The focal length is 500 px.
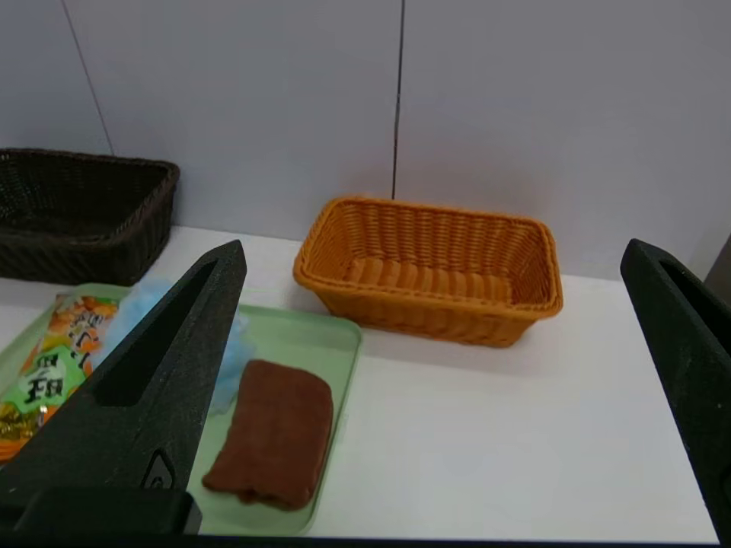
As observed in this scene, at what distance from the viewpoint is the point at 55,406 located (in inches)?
17.75

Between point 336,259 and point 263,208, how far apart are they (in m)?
0.153

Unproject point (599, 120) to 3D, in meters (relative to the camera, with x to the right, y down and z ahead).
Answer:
(0.266, -0.175, 0.548)

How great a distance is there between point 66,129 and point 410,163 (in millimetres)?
481

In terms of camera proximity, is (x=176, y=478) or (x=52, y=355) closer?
(x=176, y=478)

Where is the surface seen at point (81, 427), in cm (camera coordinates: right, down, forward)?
(-3.9, 2.1, 7.0)

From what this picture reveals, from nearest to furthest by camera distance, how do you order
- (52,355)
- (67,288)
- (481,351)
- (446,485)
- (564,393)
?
1. (446,485)
2. (52,355)
3. (564,393)
4. (481,351)
5. (67,288)

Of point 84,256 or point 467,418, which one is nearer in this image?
point 467,418

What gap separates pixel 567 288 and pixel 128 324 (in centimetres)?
53.3

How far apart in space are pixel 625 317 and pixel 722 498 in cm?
60.6

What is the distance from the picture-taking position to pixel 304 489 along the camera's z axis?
39.4cm

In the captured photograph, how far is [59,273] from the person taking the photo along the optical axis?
2.081 feet

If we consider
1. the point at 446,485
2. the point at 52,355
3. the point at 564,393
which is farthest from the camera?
the point at 564,393

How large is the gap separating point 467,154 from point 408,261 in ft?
0.548

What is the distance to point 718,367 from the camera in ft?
0.255

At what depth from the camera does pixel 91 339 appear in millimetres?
506

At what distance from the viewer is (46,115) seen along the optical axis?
0.693m

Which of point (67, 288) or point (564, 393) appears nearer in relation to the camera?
point (564, 393)

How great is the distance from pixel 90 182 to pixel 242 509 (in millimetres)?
534

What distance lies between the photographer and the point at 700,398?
0.082m

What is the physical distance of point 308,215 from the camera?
2.339ft

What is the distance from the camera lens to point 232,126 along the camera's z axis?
647mm

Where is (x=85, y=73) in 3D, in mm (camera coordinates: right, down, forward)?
(-353, -254, 640)
